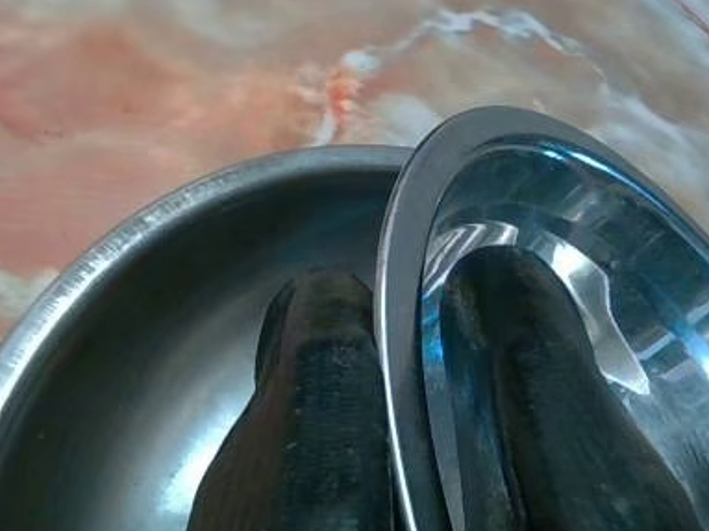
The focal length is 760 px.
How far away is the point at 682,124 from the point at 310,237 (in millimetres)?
207

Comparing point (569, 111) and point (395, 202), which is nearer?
point (395, 202)

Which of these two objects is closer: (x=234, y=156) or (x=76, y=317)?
(x=76, y=317)

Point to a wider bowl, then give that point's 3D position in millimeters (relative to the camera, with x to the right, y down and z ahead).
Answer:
(95,430), at (-44, 28, 126)

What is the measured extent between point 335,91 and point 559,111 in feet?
0.299

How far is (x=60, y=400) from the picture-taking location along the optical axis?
0.390 feet

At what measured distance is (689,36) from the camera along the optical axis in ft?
1.196

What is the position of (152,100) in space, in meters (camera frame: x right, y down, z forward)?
(-0.056, -0.045, 0.203)

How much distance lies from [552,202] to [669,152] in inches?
5.88

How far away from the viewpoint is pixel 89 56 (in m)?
0.205

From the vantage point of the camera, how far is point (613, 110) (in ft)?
0.952

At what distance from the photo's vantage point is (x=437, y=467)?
0.075 metres

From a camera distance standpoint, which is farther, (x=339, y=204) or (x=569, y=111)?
(x=569, y=111)

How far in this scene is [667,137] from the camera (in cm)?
29.3

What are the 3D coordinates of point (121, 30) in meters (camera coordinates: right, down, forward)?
(-0.068, -0.069, 0.216)

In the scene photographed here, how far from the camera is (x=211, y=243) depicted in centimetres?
15.0

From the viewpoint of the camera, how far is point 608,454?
0.062 meters
